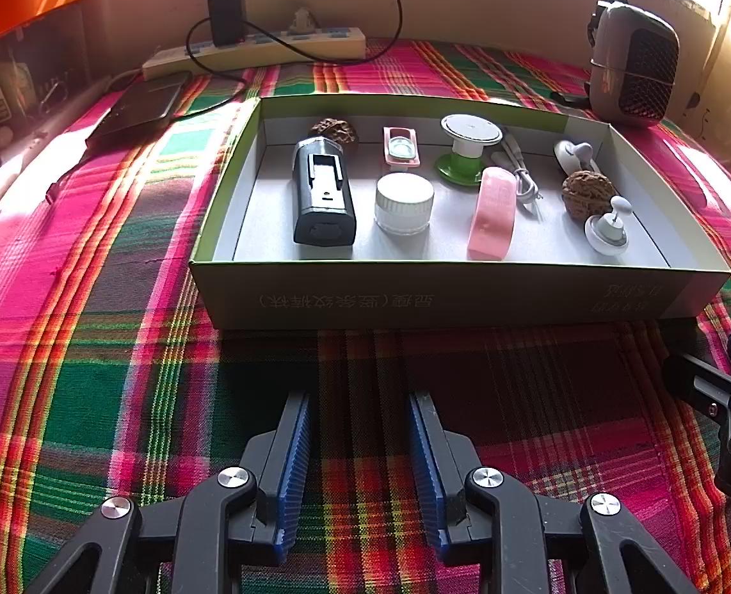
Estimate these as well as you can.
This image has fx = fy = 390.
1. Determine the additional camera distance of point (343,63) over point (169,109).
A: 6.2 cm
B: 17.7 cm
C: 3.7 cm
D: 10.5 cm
D
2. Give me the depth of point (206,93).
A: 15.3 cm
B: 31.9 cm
B
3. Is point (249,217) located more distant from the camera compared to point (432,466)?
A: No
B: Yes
B
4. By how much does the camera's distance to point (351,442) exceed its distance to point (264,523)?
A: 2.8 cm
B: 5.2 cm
B
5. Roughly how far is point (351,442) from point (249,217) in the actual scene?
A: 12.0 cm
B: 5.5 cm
A
